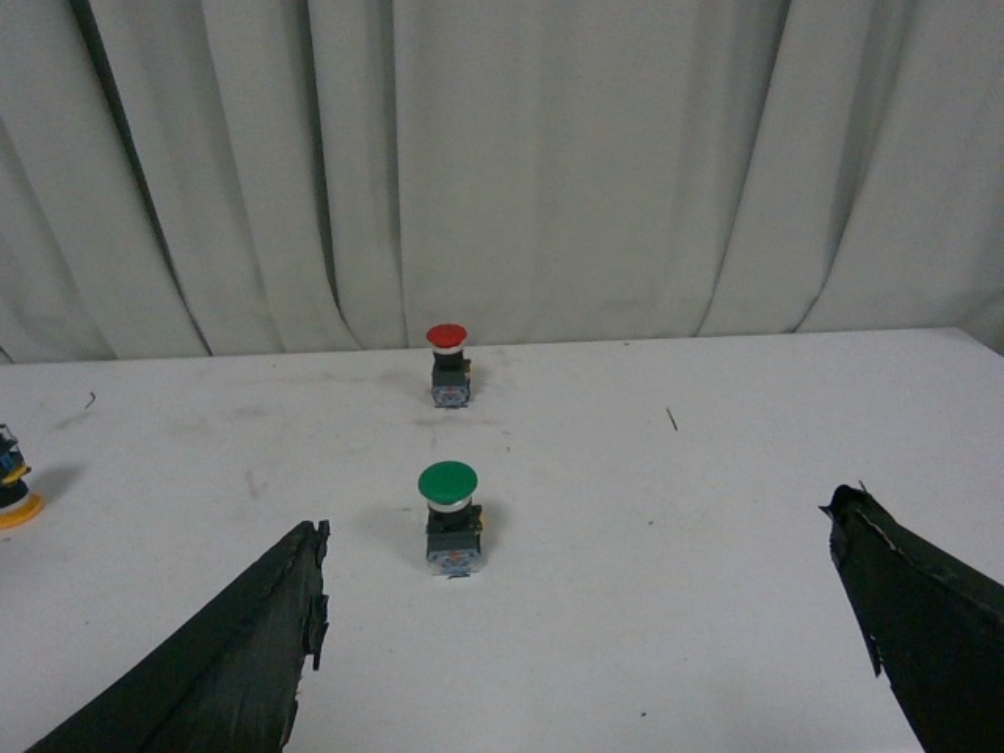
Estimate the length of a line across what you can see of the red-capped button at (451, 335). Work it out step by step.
Real size ~ 3.7 cm
Edge pixels: (427, 335), (466, 335)
Apparent size = 466 - 427 = 39 px
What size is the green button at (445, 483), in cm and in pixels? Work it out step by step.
Real size ~ 3.6 cm
Edge pixels: (419, 483), (476, 483)
Apparent size = 476 - 419 = 57 px
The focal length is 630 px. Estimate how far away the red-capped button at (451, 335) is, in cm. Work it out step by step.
Distance = focal length * real size / apparent size = 630 * 3.7 / 39 = 59.8 cm
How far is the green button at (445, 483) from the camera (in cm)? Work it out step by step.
Distance = focal length * real size / apparent size = 630 * 3.6 / 57 = 39.8 cm
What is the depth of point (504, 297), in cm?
68.2
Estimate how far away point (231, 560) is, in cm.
45.0
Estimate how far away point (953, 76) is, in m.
0.553
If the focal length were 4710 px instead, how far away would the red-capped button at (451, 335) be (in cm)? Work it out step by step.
Distance = focal length * real size / apparent size = 4710 * 3.7 / 39 = 446.8 cm
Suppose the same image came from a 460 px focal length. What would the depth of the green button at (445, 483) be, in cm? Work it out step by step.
Distance = focal length * real size / apparent size = 460 * 3.6 / 57 = 29.1 cm
